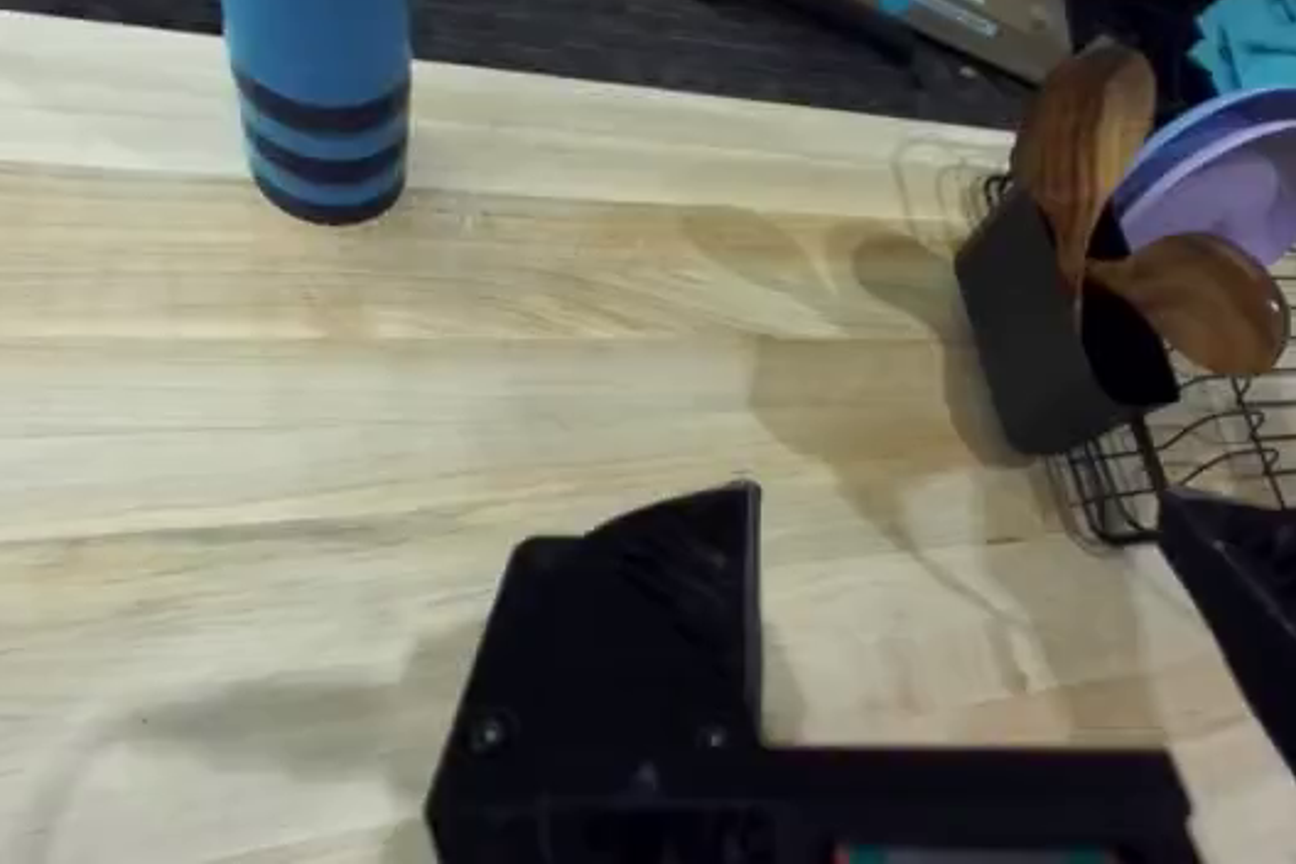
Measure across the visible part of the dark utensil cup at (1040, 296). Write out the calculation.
Real size: about 14.3 cm
Endpoints: (997, 205), (1104, 431)
Size in the image = sqrt((1104 - 997)^2 + (431 - 205)^2) = 250 px
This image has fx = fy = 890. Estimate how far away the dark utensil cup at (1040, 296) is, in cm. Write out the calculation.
Distance = focal length * real size / size in the image = 890 * 14.3 / 250 = 50.9 cm
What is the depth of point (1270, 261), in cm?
65.9
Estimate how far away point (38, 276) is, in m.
0.41
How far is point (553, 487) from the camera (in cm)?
46.2
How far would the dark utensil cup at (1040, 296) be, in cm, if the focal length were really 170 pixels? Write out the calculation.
Distance = focal length * real size / size in the image = 170 * 14.3 / 250 = 9.7 cm
